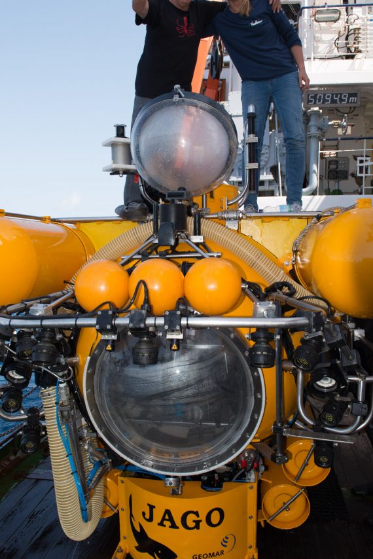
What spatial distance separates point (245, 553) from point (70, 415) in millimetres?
1144

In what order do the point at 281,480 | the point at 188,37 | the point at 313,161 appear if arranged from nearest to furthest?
1. the point at 281,480
2. the point at 188,37
3. the point at 313,161

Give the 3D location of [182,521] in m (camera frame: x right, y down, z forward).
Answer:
(-0.02, 1.12, 2.12)

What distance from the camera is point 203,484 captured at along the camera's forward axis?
2161 millimetres

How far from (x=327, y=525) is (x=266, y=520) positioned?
2.07 ft

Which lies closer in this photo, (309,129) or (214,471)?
(214,471)

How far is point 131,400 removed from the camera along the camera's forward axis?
77.9 inches

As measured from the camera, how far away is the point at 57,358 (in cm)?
175

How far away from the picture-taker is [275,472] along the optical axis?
2388 mm

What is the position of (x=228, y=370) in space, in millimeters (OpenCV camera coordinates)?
(175, 375, 1883)

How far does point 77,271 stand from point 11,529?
68.9 inches

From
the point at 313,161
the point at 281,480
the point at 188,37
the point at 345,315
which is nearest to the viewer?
the point at 345,315

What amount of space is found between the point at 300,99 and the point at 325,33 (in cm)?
689

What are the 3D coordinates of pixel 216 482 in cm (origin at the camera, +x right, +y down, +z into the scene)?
(14, 95, 215)

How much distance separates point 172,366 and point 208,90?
472 centimetres

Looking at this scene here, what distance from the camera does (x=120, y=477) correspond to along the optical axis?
228 centimetres

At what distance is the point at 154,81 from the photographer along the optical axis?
2.95 meters

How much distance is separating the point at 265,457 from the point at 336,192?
25.7 feet

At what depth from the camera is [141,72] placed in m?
2.97

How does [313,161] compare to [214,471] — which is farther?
[313,161]

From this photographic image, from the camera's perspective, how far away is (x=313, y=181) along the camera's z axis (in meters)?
7.10

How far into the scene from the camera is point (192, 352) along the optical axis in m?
1.88

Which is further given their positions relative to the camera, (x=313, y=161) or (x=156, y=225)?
(x=313, y=161)
